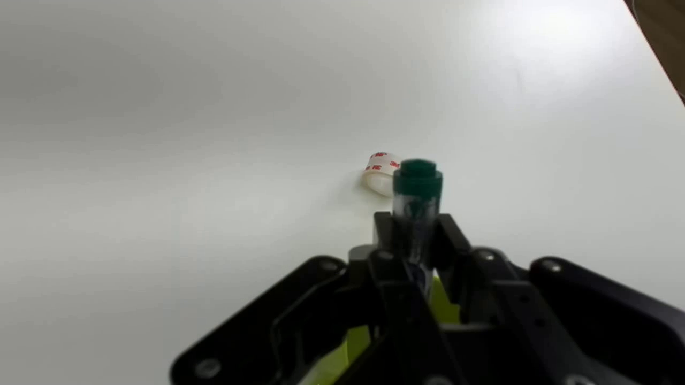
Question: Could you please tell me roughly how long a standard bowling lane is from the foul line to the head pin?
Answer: About 18 metres (60 feet)

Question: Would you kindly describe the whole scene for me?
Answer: A black gripper reaches over a smooth white surface, holding a slim object with a dark green end. A small white ring-shaped item with red markings lies just beyond it, and something bright yellow-green is partly visible beneath the gripper. A brown area shows past the edge of the surface in the upper right corner.

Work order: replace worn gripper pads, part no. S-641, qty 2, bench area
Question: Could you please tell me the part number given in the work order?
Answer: The part number is S-641.

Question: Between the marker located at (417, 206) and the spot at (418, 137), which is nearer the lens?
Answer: the marker located at (417, 206)

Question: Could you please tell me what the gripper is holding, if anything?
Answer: The gripper is holding a slim, marker-like object with a dark green end.

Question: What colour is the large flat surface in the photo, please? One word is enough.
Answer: White

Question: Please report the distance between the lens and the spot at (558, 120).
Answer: 44.7 centimetres

